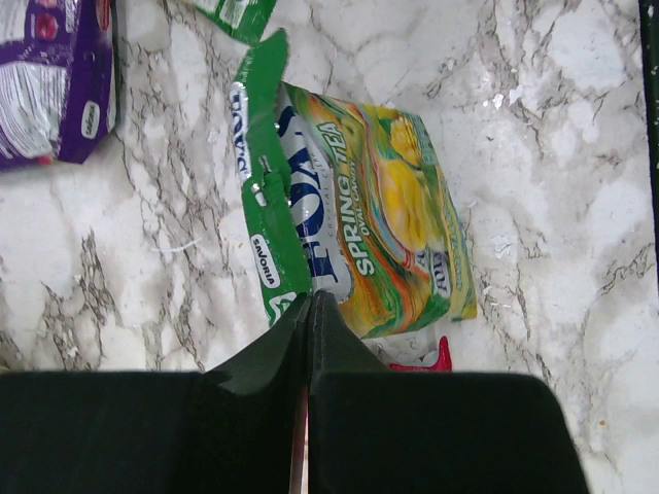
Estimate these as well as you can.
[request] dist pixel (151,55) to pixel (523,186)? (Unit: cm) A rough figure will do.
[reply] 27cm
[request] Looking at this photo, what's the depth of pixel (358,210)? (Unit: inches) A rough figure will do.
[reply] 7in
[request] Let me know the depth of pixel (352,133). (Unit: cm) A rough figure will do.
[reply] 19cm
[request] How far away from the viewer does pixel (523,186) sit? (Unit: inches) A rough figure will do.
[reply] 10in
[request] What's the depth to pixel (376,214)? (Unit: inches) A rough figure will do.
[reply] 7in
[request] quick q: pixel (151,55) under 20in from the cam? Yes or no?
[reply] yes
